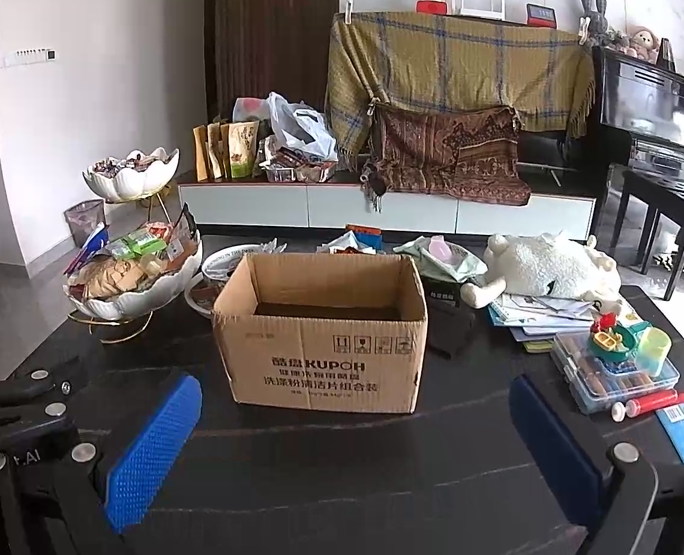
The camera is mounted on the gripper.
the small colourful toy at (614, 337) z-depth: 435 mm
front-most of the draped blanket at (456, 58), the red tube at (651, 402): The red tube
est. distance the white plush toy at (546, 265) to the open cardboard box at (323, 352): 420 mm
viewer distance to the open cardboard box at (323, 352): 394 mm
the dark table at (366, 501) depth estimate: 337 mm
